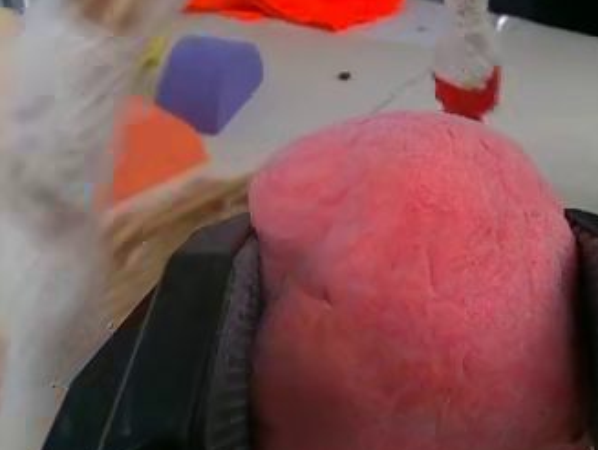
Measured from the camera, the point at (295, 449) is 8.2 centimetres away.
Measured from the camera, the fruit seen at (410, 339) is 7.7 centimetres away.
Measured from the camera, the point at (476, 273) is 8.0 centimetres away.
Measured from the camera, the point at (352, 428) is 7.9 centimetres away.
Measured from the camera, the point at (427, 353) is 7.7 centimetres away.
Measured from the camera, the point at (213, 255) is 8.4 centimetres away.
